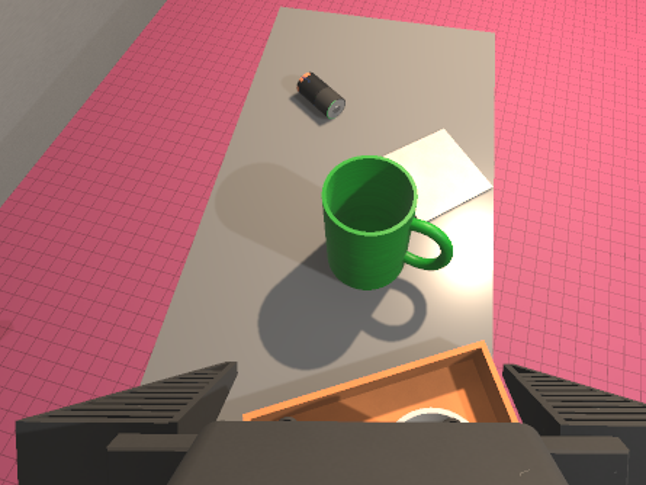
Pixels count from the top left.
Does the hand's line of travel pass the mug located at (x=373, y=208) at a distance of 31 mm or less? Reply YES or NO.
YES

Does the hand's line of travel pass the tile located at (x=440, y=174) at a distance of 40 mm or less? Reply YES or NO.
NO

How far are you from the battery located at (x=321, y=95)? Measure from the fingertips. Use mm. Number only.
397

Which way must you shift to be aligned with point (x=623, y=260): left or right?
right

Along the gripper's pointing direction, how far is the fingertip plane from the tile located at (x=440, y=174)? Use mm. Number only.
343

Question for the scene: gripper goes 100 mm ahead in its facing direction — is the mug located at (x=373, y=208) still beyond it? Reply YES or NO.
YES

